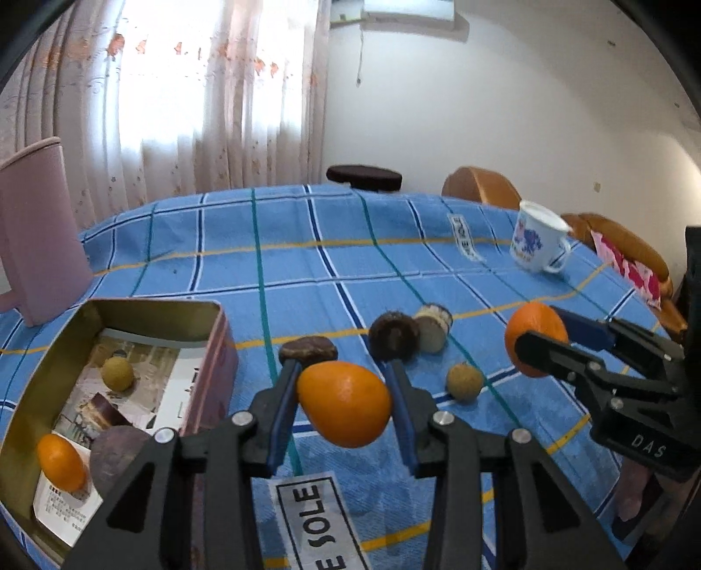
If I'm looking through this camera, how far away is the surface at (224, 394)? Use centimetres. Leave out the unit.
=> 15.0
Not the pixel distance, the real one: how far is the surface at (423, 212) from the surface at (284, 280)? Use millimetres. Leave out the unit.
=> 242
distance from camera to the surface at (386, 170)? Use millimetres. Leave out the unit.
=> 2062
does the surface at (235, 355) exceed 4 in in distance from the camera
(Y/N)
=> Y.
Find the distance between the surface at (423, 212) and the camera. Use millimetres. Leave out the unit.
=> 383
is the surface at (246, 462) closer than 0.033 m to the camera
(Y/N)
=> N.
